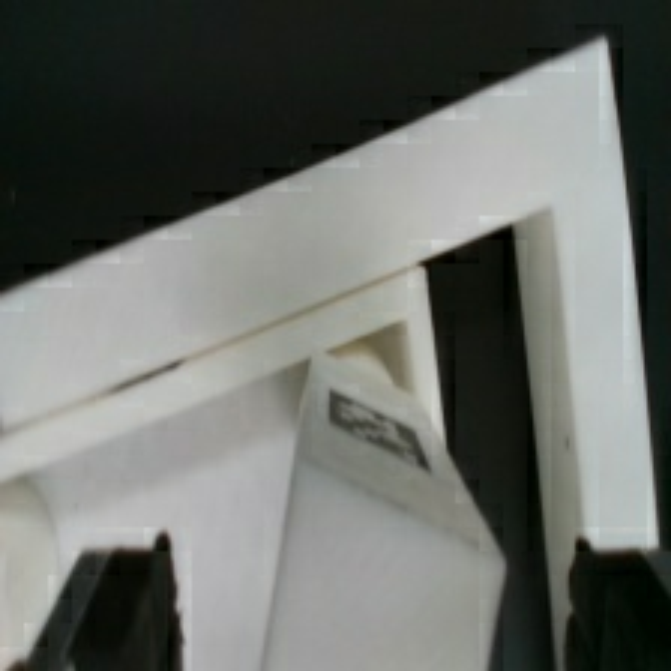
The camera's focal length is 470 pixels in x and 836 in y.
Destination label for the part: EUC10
Taking depth into account, what's the distance between the surface at <375, 226> and the point at <375, 450> in m?
0.053
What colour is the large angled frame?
The large angled frame is white.
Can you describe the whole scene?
A white block-like part with a printed marker near one end sits over a white piece with a raised rim. That piece rests against the inside corner of a larger white frame on a dark surface. Two dark gripper fingers show at the bottom left and bottom right.
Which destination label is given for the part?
The destination label is EUC10.
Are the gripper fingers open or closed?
The gripper fingers are apart, in an open position.
I'm trying to tell which is farther from the camera, the surface at <561, 603> or the surface at <354, 597>.
surface at <561, 603>
